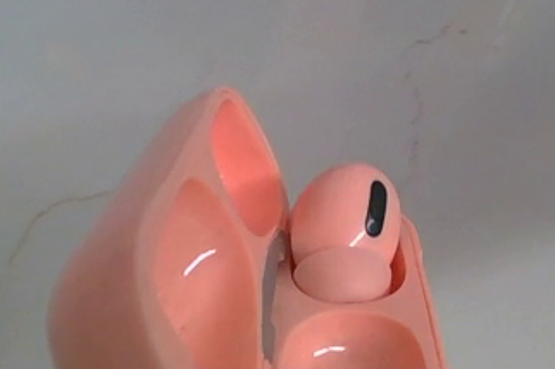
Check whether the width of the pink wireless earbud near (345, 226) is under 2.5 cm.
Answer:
Yes.
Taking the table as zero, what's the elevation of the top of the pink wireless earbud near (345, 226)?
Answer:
Around 16.7 cm.
